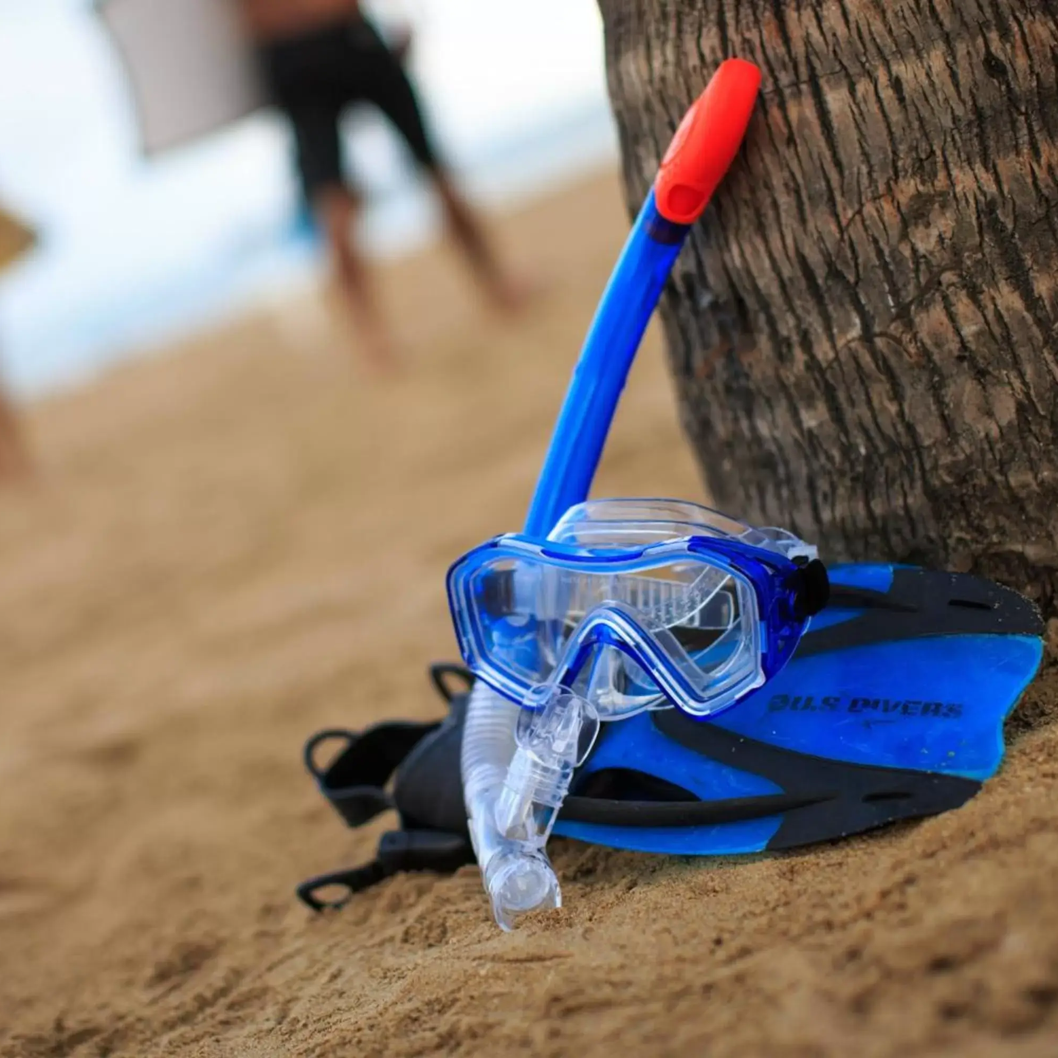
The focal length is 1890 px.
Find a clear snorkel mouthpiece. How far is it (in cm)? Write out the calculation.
Position in the image: (539, 795)
Edges: (510, 928), (561, 690)
Size in the image = √((561 − 510)² + (928 − 690)²) = 243 px
True size ≈ 11.3 cm
Distance = focal length × true size / size in the image = 1890 × 11.3 / 243 = 87.9 cm
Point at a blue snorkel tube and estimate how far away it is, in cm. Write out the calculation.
Position in the image: (575, 472)
Edges: (499, 922), (721, 65)
Size in the image = √((721 − 499)² + (922 − 65)²) = 885 px
True size ≈ 42.4 cm
Distance = focal length × true size / size in the image = 1890 × 42.4 / 885 = 90.5 cm
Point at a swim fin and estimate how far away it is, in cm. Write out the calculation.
Position in the image: (750, 762)
Edges: (299, 888), (1036, 666)
Size in the image = √((1036 − 299)² + (888 − 666)²) = 770 px
True size ≈ 35.2 cm
Distance = focal length × true size / size in the image = 1890 × 35.2 / 770 = 86.4 cm
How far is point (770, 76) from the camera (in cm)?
87.8
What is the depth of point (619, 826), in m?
0.883
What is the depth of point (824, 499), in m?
0.935
